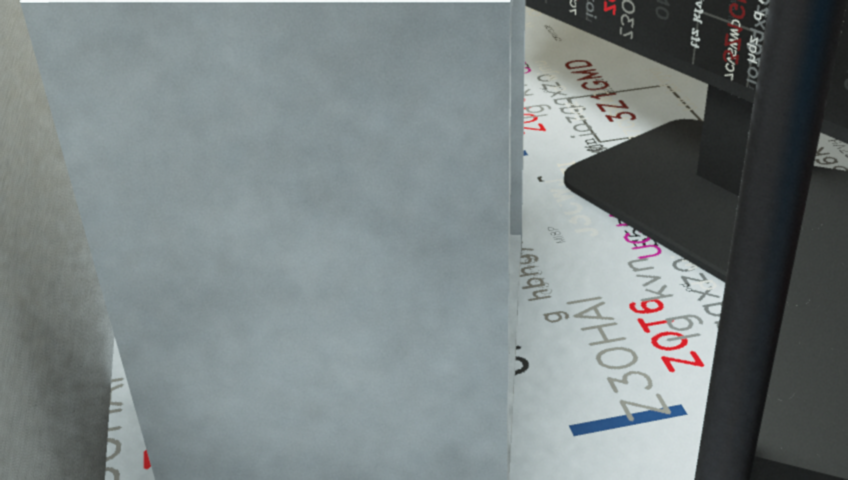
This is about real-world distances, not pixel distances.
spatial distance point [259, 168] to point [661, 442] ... 32.3 centimeters
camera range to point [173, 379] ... 51.2 centimeters
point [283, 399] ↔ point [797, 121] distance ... 34.0 centimeters
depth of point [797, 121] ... 23.0 centimeters
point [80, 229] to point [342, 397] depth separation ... 15.2 centimeters
